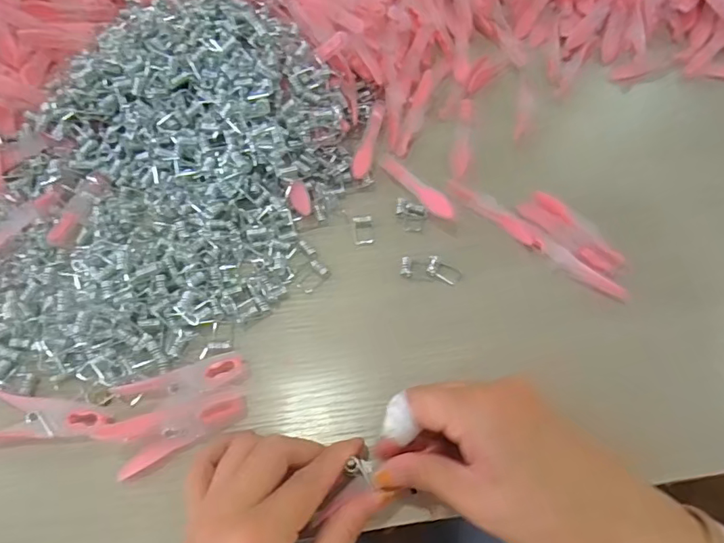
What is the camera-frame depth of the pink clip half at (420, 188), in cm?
37.9
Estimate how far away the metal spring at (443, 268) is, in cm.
34.8
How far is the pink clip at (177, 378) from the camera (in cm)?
31.1
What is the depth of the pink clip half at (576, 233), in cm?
35.4
